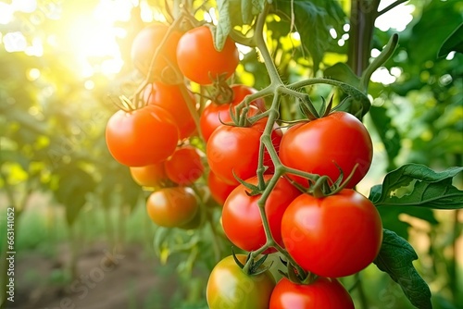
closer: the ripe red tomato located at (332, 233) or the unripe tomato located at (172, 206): The ripe red tomato
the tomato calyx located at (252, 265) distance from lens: 55.4 cm
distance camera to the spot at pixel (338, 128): 52.4 cm
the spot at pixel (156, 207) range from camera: 74.9 cm
